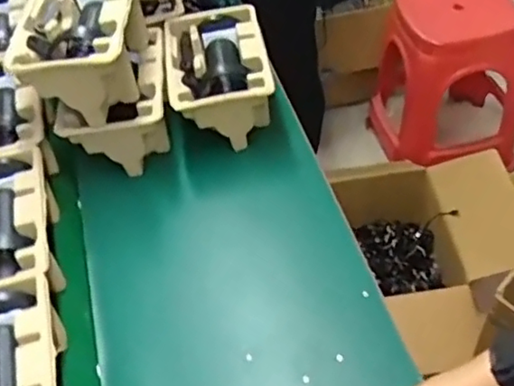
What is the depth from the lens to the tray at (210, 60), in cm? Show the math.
Edge pixels: (235, 5), (235, 151)
True size across the line of sight ≈ 22.4 cm
Size in pixels = 151 - 5 = 146 px
Focal length ≈ 610 px
Depth = focal length × true size / size in pixels = 610 × 22.4 / 146 = 93.6 cm
